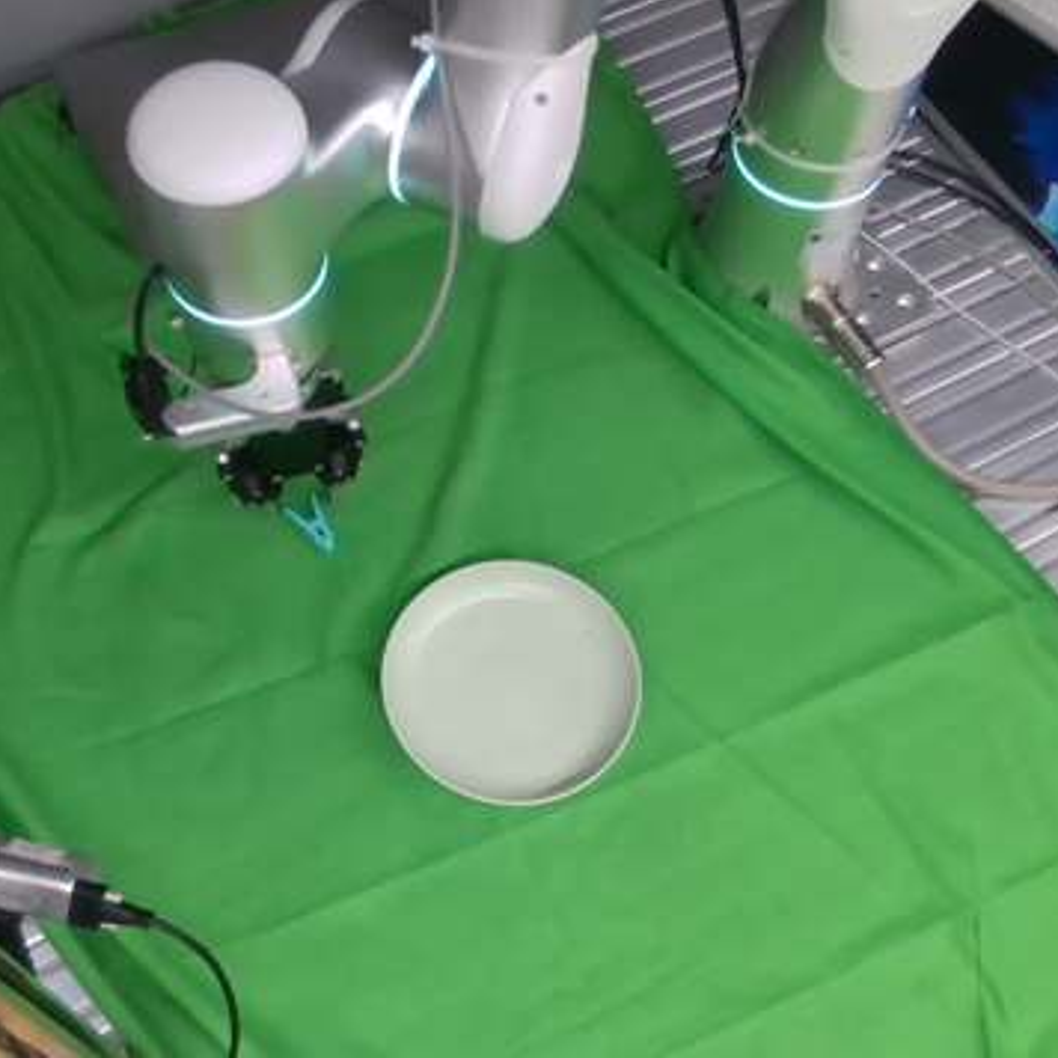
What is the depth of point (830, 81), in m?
0.971
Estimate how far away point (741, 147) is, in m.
1.085
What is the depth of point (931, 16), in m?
0.919
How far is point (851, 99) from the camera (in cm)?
98.2
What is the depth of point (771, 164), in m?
1.063
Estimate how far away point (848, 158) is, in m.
1.037
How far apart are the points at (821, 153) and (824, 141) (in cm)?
1.2
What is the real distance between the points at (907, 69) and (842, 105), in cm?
4.9
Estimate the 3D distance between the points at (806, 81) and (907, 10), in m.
0.093
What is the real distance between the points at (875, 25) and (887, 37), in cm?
1.8
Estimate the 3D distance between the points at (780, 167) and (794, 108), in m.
0.060
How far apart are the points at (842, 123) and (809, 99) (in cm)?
3.2
